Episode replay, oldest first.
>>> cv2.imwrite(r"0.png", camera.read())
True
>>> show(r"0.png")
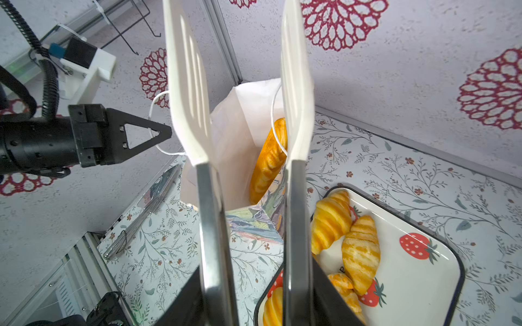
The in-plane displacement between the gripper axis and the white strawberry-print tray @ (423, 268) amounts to 32.3 centimetres right and 25.1 centimetres down.
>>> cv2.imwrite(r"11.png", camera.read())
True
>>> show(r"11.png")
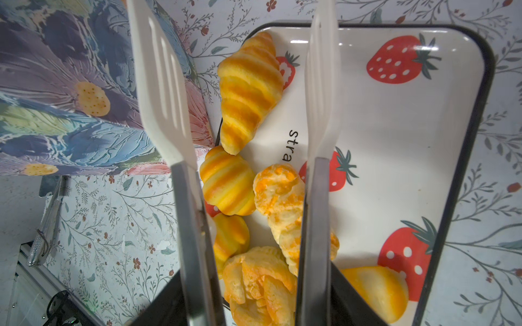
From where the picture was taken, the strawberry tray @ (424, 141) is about 18.6 centimetres away.
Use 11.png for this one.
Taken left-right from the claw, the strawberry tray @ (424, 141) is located 17.0 centimetres right.
